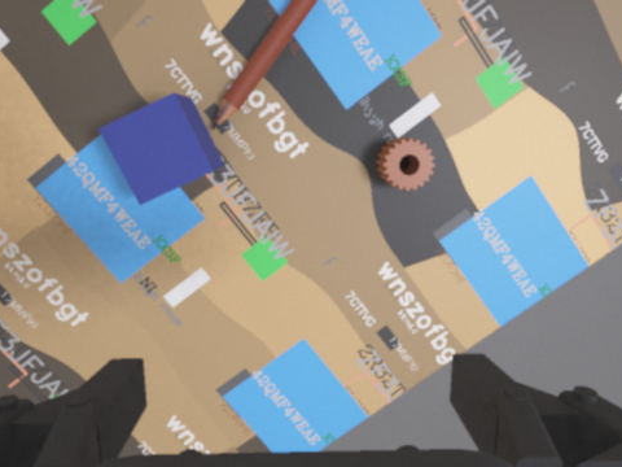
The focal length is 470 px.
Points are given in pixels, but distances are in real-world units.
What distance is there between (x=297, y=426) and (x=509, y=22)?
30.2 centimetres

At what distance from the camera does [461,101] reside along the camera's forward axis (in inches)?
11.60

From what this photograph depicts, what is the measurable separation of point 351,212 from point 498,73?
12.5 centimetres

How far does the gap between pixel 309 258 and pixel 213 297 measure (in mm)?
70

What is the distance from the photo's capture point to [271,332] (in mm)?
323

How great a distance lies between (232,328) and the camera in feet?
1.053

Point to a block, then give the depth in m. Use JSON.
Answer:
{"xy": [162, 147], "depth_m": 0.250}

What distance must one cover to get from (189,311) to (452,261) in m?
0.181

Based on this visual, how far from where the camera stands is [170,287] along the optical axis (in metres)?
0.313

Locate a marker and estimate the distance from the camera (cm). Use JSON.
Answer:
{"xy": [263, 57], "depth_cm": 27.3}

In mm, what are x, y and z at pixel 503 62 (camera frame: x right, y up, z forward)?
(119, 105, 291)

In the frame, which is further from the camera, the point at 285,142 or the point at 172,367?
the point at 172,367

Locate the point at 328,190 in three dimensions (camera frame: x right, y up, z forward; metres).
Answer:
(0.011, 0.028, 0.303)

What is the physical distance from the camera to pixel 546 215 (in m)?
0.313

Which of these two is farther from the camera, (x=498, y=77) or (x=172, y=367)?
(x=172, y=367)

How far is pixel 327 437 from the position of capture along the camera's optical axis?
0.342 metres

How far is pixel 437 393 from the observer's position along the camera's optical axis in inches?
49.34

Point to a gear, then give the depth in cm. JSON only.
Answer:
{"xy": [415, 166], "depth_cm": 28.8}

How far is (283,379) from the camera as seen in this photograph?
1.084ft
